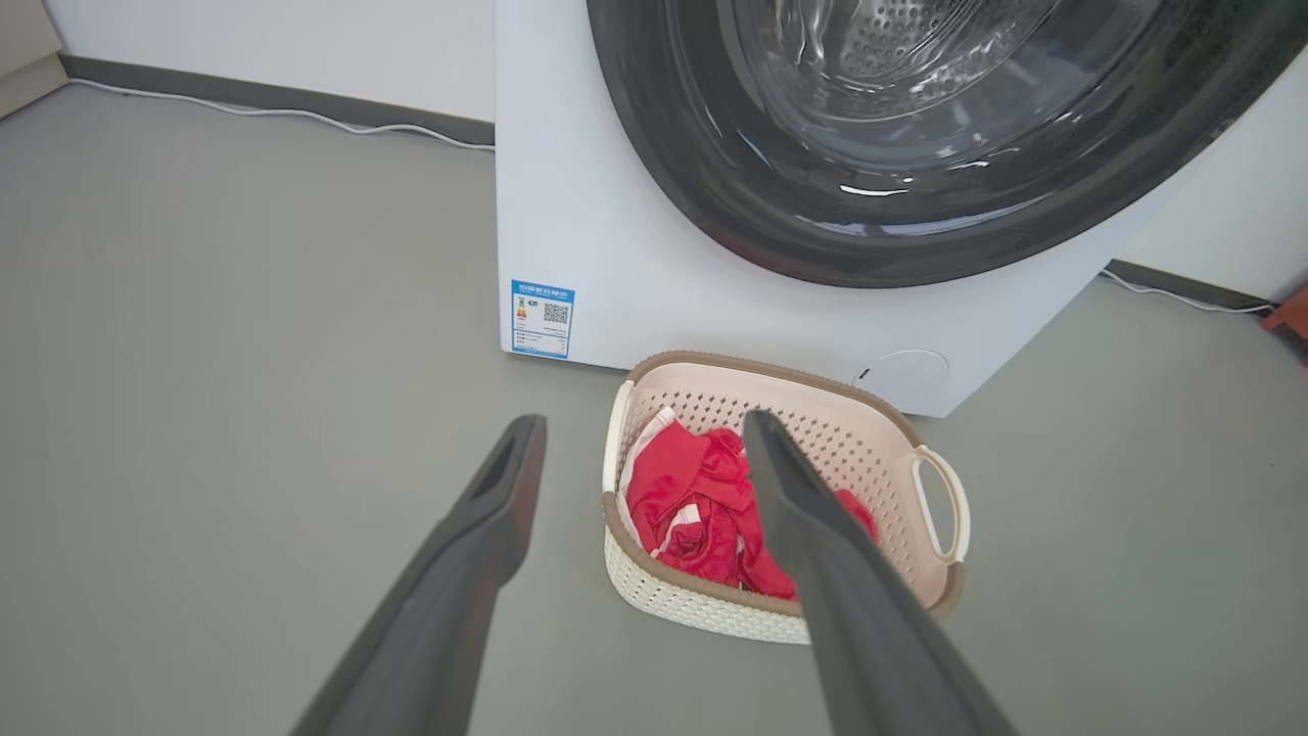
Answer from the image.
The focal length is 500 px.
The width across the blue-edged label works out to 6.6cm.
The blue-edged label sits 53.1cm from the camera.
